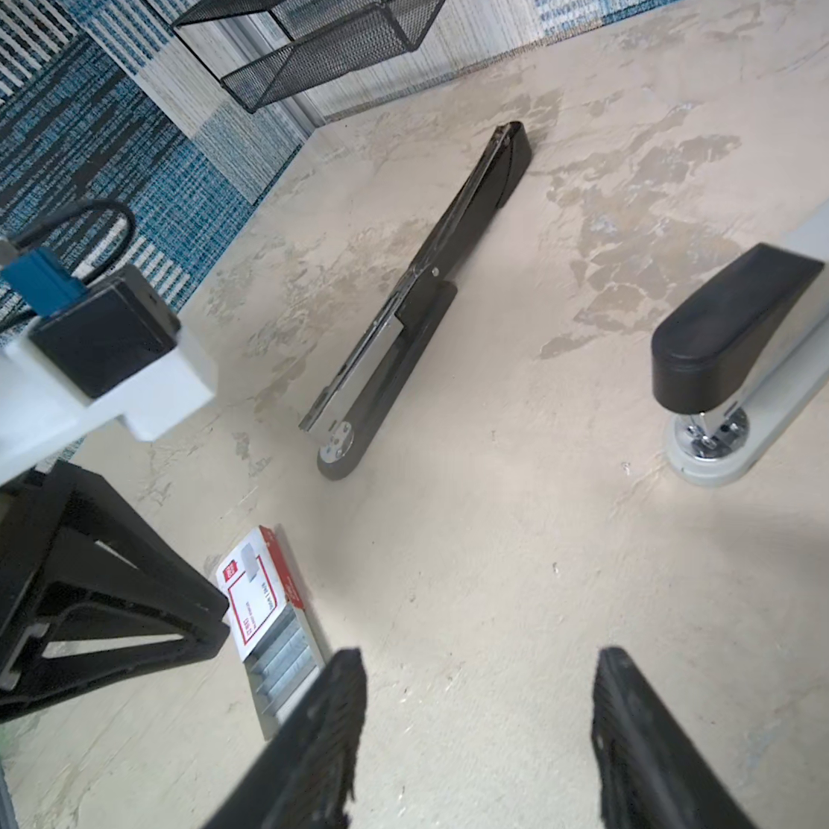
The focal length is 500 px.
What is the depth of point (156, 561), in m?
0.20
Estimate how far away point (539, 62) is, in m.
0.49
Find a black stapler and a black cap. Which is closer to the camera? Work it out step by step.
Black stapler: pixel (421, 303), depth ≈ 35.6 cm
Black cap: pixel (801, 295), depth ≈ 17.2 cm
Compare the depths: 17.2 < 35.6
Closer: black cap
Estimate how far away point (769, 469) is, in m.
0.20
